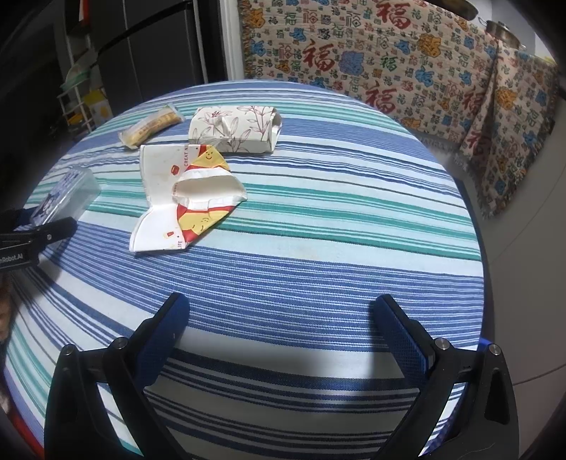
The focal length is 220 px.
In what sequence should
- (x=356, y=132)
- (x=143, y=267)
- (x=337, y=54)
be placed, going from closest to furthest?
1. (x=143, y=267)
2. (x=356, y=132)
3. (x=337, y=54)

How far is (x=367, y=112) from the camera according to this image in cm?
29.1

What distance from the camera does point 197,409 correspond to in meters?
0.075

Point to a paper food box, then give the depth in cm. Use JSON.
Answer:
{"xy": [187, 198], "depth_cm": 14.4}

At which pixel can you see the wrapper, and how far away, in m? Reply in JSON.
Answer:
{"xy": [151, 127], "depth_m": 0.227}

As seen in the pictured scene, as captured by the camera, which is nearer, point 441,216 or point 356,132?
point 441,216

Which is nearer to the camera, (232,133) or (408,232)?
(408,232)

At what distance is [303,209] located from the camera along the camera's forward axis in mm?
157

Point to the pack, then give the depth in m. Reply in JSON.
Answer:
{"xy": [233, 129], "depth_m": 0.178}

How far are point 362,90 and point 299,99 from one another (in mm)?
539

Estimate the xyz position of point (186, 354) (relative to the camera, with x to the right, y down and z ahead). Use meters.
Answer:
(-0.050, 0.065, 0.093)

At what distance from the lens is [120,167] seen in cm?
20.4

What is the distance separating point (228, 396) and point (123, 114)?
557 millimetres

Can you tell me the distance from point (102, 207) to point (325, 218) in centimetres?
20.7

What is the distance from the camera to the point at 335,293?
11.7 centimetres

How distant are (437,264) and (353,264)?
2.65 inches

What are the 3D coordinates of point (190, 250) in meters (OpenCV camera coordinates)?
(-0.060, 0.013, 0.134)

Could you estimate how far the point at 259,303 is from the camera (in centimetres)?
11.4

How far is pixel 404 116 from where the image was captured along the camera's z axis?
67.6 cm

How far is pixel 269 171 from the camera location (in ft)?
0.605
